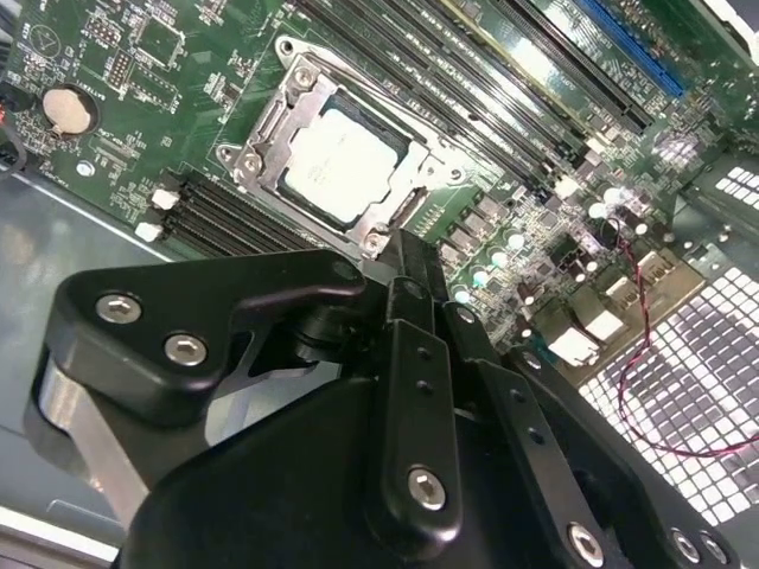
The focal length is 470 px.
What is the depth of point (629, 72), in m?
0.205
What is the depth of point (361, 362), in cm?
10.5
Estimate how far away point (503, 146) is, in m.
0.219
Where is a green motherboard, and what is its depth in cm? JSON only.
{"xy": [491, 127], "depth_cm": 21.5}
